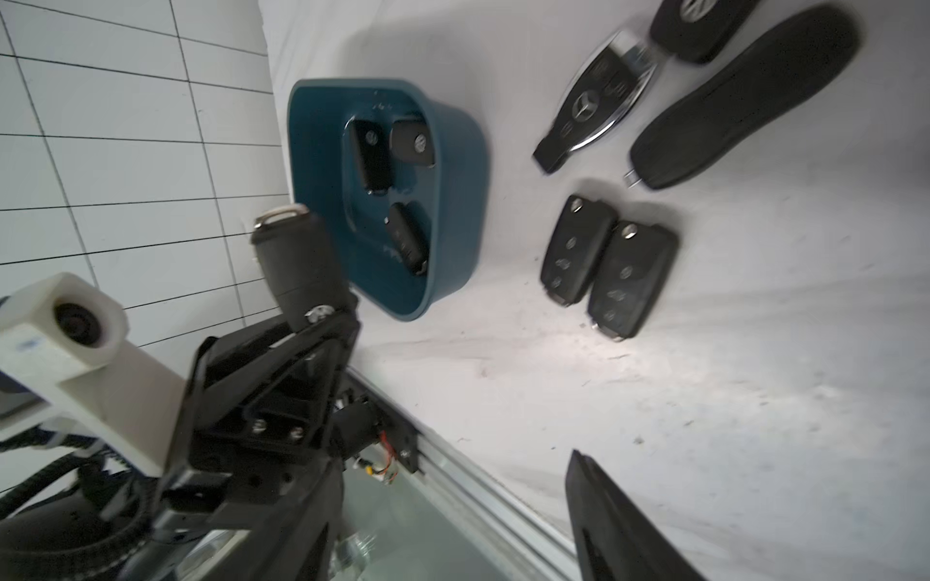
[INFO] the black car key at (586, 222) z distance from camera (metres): 0.195
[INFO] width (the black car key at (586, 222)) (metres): 0.032
